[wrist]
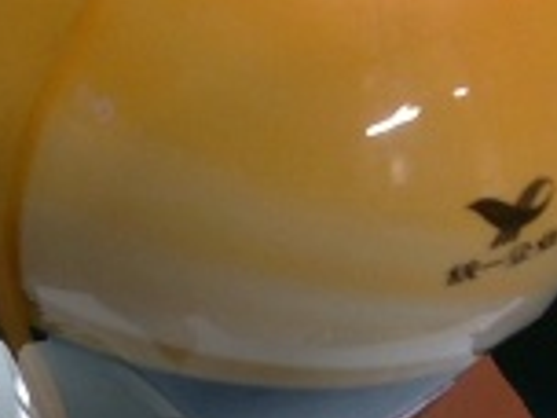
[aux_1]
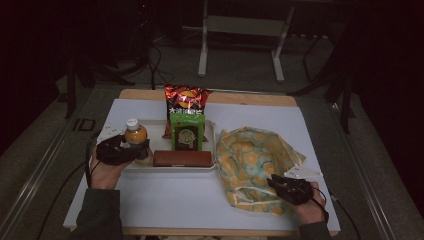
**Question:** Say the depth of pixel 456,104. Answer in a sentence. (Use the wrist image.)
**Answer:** Pixel 456,104 sits 2.4 inches from the camera.

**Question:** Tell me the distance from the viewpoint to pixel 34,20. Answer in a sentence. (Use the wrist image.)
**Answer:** Pixel 34,20 is at a depth of 2.3 inches.

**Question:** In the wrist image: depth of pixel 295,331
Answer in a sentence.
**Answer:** Relative to the camera, pixel 295,331 sits at a depth of 2.5 inches.

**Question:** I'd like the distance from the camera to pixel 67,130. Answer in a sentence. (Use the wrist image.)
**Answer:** In camera coordinates, pixel 67,130 has a depth of 2.3 inches.

